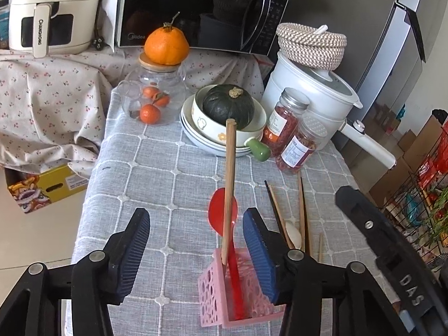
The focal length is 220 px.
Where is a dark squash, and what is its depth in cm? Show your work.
Location: (224, 102)
Endpoints: (206, 94), (253, 116)
Span in pixels = √((253 - 206)² + (116 - 94)²) = 52 px
True span ≈ 9.8 cm
Distance from the camera = focal length × true span / span in pixels = 220 × 9.8 / 52 = 41.5 cm
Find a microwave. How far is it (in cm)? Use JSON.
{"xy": [230, 5], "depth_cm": 45.8}
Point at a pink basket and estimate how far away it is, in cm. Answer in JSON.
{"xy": [217, 310], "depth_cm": 16.5}
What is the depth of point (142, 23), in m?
0.41
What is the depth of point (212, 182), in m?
0.38
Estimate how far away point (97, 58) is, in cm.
44.2
